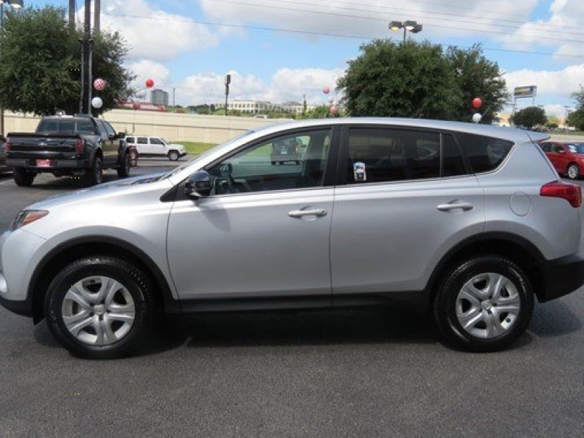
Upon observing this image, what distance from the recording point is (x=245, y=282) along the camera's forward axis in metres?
4.06

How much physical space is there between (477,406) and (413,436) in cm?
58

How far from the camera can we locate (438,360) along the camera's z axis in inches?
165

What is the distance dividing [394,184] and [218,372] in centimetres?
185

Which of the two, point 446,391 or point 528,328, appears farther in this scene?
point 528,328

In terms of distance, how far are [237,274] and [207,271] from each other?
215 mm

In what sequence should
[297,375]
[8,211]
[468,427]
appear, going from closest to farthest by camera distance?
[468,427]
[297,375]
[8,211]

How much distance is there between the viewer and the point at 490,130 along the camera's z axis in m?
4.44

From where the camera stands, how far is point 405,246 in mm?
4104

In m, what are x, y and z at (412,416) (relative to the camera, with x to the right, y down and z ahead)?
(0.72, 1.17, 3.39)

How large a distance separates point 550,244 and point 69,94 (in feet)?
90.0

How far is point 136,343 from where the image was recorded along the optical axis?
4096 millimetres

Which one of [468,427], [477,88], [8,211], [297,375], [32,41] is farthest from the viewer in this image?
[477,88]

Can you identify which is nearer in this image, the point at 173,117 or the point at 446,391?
the point at 446,391

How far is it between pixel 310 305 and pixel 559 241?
1.95 m

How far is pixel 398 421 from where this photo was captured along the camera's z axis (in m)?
3.33

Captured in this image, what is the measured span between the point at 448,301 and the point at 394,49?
3089 centimetres

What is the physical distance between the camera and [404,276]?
13.6 feet

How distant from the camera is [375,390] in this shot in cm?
371

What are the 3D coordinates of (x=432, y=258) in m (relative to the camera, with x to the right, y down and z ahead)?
(1.03, 0.29, 4.12)

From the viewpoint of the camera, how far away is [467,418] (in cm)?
337

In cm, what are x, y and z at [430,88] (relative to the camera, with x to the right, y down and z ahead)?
(798, -746, 3214)

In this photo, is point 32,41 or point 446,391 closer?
point 446,391
